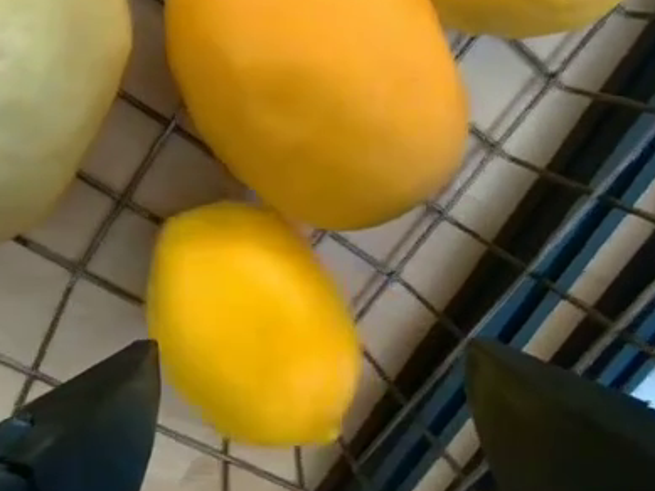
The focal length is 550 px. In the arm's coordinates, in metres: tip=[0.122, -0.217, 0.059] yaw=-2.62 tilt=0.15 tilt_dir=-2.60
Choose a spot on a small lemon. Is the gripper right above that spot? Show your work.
Small lemon: at (255, 322)
Going straight down, the gripper lands at: (289, 329)
Error right in the picture ≈ -0.007 m
Error up in the picture ≈ 0.002 m
Picture right, in the arm's axes = (cos(yaw), sin(yaw)) = (cos(-2.62), sin(-2.62)) = (-0.867, -0.498)
Picture up, in the arm's axes = (-sin(yaw), cos(yaw)) = (0.498, -0.867)
Move = error right × picture right + error up × picture up = -0.007 × (-0.867, -0.498) + 0.002 × (0.498, -0.867) = (0.007, 0.002) m
Target = tip + move = (0.122, -0.217) + (0.007, 0.002) = (0.129, -0.215) m
Length of the move = √(0.007² + 0.002²) = 0.007 m
Lined up (within 0.02 m)? 0.007 < 0.02, so yes
